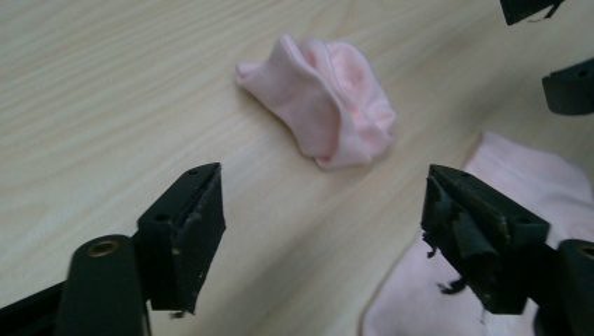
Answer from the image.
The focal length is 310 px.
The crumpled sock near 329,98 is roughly 82 mm across.
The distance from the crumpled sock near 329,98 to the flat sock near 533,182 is 138 mm.
